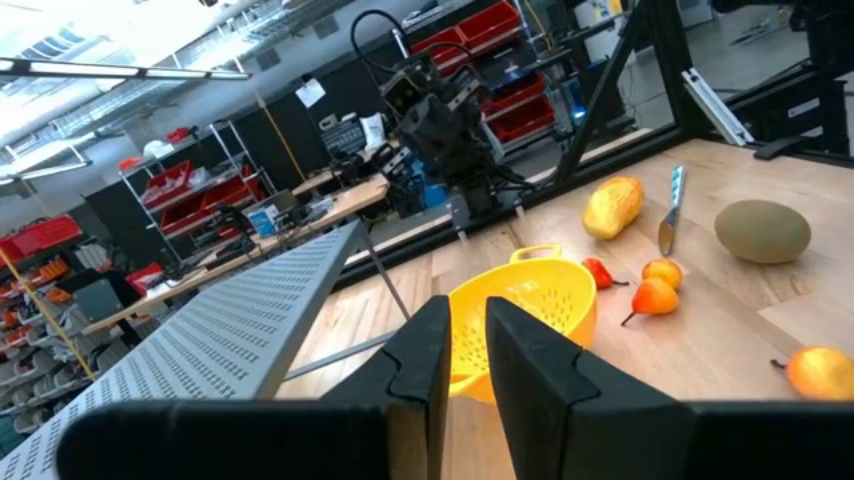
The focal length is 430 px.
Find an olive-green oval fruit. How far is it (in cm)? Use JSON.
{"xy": [763, 232], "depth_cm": 34.6}
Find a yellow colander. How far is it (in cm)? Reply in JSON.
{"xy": [547, 284], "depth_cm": 38.8}
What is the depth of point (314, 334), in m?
0.68
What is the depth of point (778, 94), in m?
0.67
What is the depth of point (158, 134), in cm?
460.0
